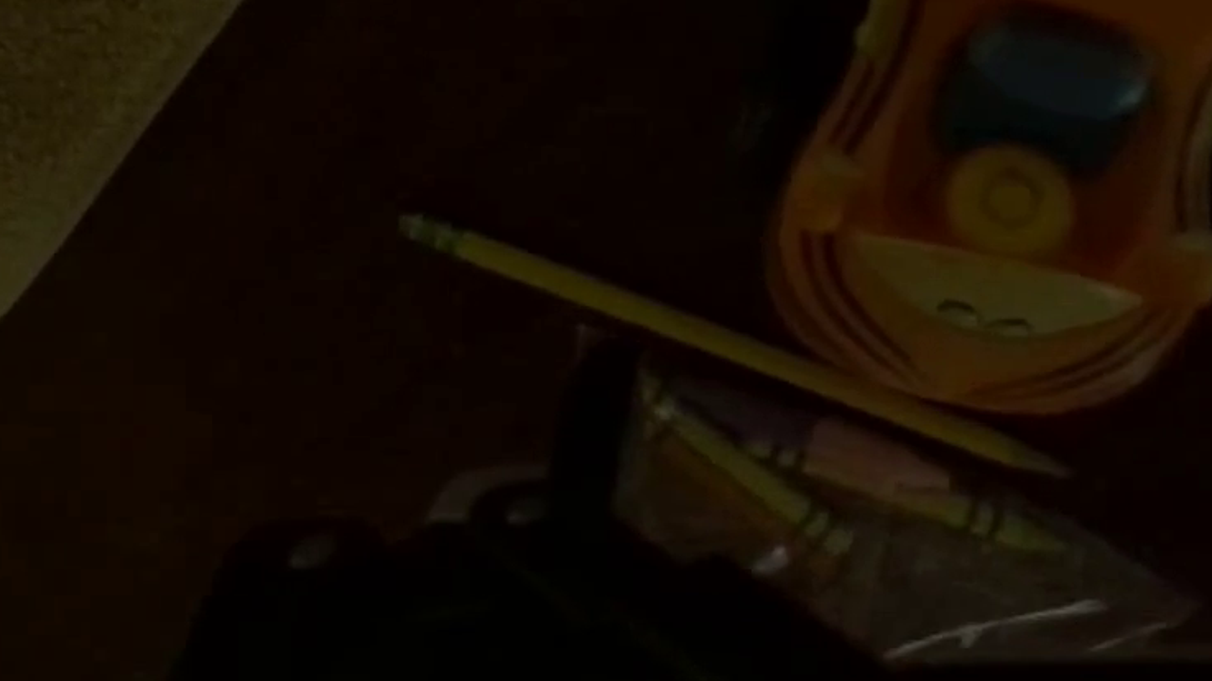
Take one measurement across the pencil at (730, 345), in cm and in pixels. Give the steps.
Physical size ≈ 17.0 cm
Endpoints: (399, 221), (1065, 472)
Size in pixels = √((1065 − 399)² + (472 − 221)²) = 712 px
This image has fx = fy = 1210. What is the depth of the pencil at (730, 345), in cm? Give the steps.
Depth = focal length × physical size / size in pixels = 1210 × 17.0 / 712 = 28.9 cm
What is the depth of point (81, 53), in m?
0.269
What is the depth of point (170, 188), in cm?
29.5
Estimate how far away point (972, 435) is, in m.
0.285
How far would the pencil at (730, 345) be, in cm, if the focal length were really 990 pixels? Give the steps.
Depth = focal length × physical size / size in pixels = 990 × 17.0 / 712 = 23.6 cm
